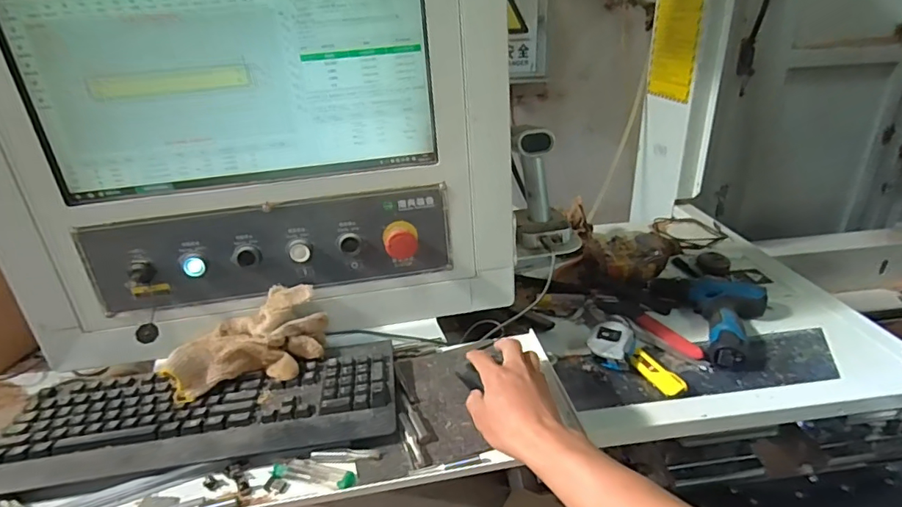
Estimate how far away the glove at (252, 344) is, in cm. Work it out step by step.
Edge pixels: (177, 405), (323, 312)
Real size: about 21.6 cm
Size in pixels = sqrt((323 - 177)^2 + (405 - 312)^2) = 173 px
Focal length: about 500 px
Distance from the camera = focal length * real size / size in pixels = 500 * 21.6 / 173 = 62.4 cm
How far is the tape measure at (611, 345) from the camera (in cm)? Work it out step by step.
Edge pixels: (611, 319), (611, 369)
Real size: about 7.7 cm
Size in pixels = 369 - 319 = 50 px
Distance from the camera = focal length * real size / size in pixels = 500 * 7.7 / 50 = 77.0 cm
